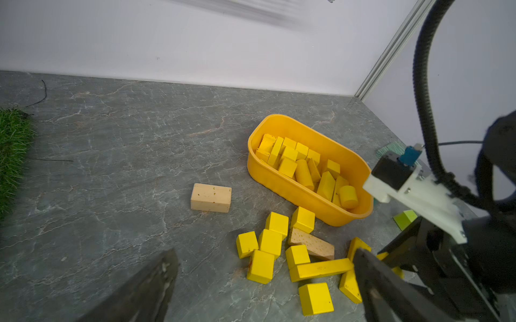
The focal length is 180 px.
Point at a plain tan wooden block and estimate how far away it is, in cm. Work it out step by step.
Location: (210, 198)
Edges: (191, 195), (230, 200)
Apparent size = sqrt((230 - 191)**2 + (200 - 195)**2) = 39 px
True size ~ 5.9 cm
Distance = focal length * true size / apparent size = 180 * 5.9 / 39 = 27.2 cm
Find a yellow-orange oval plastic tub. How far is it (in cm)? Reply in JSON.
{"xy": [280, 125], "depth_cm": 42.0}
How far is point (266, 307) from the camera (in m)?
0.24
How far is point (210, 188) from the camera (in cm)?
29.0
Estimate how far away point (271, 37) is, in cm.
52.6
